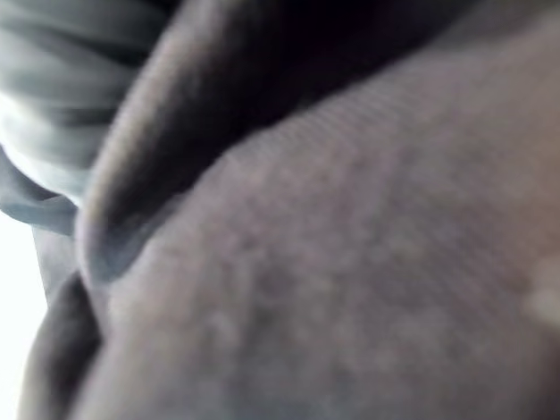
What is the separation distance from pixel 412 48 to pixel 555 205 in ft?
0.126

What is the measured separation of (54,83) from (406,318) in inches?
3.19

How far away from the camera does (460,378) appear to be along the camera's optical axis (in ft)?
0.136

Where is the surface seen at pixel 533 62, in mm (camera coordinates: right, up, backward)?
(38, 22, -45)

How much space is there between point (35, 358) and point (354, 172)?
0.233ft

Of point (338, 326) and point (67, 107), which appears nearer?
point (338, 326)

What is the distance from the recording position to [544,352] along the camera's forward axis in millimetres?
35

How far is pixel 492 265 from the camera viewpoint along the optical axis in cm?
5.4

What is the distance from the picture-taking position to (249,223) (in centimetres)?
5.0

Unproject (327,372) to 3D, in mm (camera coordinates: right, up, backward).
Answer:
(7, -23, -39)

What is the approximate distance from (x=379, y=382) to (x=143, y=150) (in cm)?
5.9

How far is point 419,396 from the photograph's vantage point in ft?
0.160

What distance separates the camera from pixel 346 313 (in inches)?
1.65

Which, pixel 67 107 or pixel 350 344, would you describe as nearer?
pixel 350 344

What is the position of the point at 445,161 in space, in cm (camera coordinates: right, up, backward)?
(3.4, 1.0, -6.0)

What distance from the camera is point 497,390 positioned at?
0.109ft

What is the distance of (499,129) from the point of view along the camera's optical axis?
8.2cm

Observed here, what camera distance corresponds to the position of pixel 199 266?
0.160ft

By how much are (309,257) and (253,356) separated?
17mm

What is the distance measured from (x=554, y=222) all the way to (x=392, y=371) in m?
0.040
